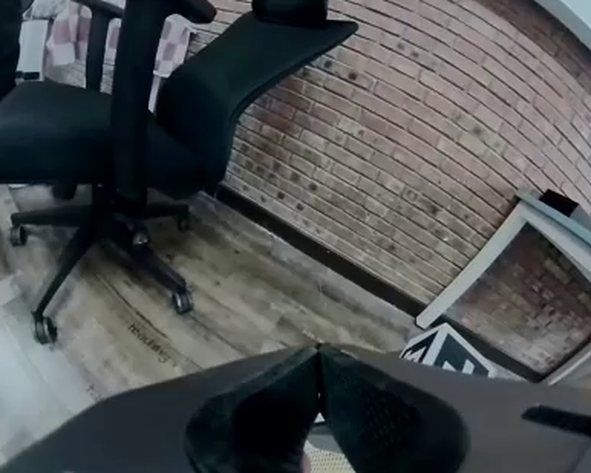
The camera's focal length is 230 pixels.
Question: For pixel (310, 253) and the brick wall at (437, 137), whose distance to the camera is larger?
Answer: pixel (310, 253)

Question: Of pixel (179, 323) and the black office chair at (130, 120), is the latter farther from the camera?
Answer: No.

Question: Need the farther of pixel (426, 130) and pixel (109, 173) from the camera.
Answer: pixel (426, 130)

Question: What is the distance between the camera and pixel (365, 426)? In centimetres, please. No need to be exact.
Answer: 7

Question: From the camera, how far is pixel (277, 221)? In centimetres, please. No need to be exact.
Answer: 110

